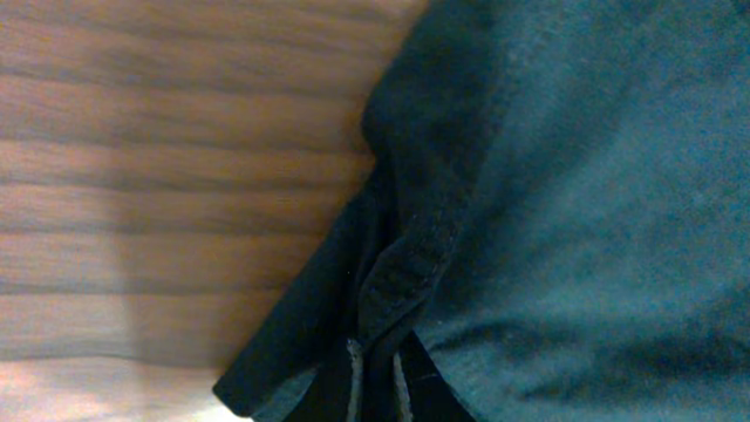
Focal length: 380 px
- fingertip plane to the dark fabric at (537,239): 1.0 inches
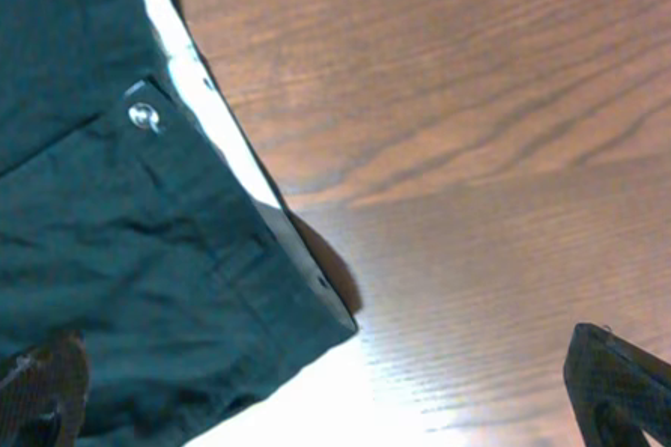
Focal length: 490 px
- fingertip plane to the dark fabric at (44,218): 8.5 inches
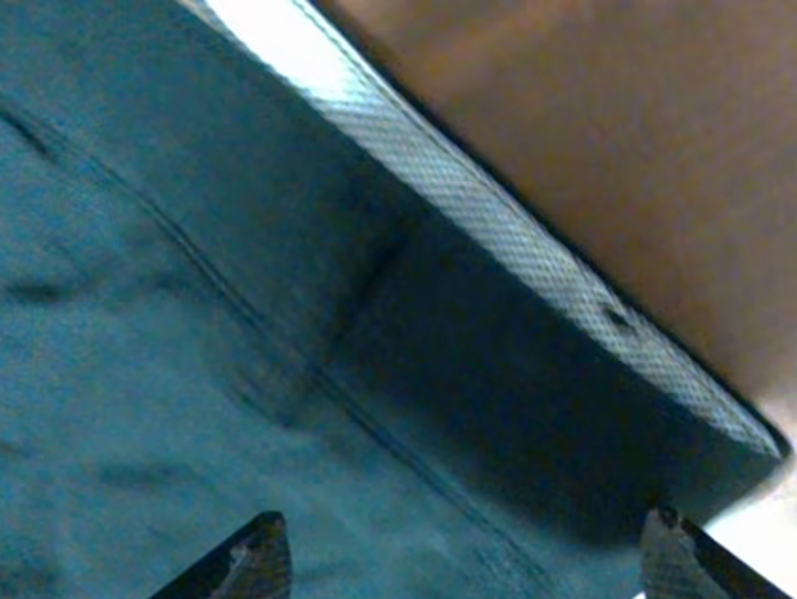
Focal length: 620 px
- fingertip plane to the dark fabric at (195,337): 2.1 inches
